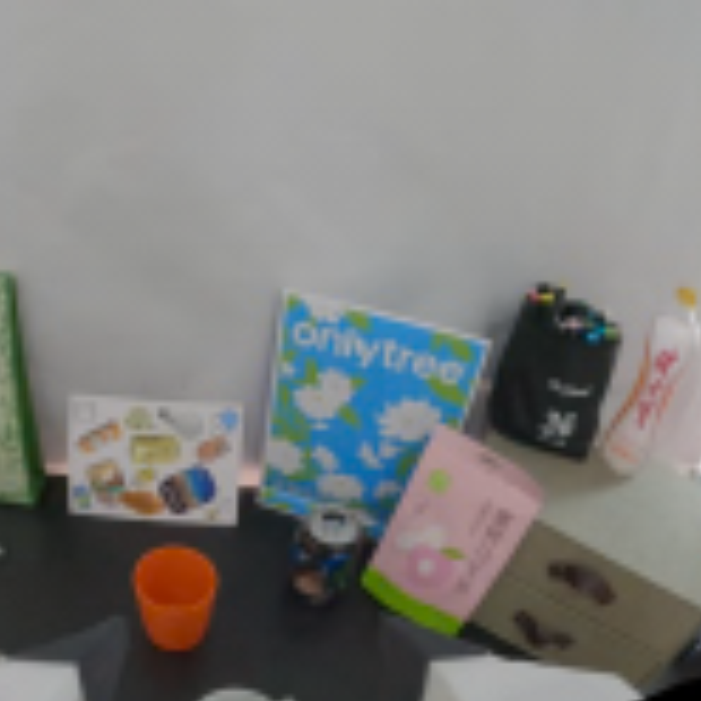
Prompt: From the camera's point of view, which is nearer: the small picture card @ 155,460 or point 517,522?
Response: point 517,522

Prompt: camera to the white wall @ 262,87 distance pls
(Unit: cm) Just the number.
Response: 40.6

Prompt: How far does the blue floral book @ 364,404 lie from the point of view of this shot (cm)? Just the number.
Response: 51.4

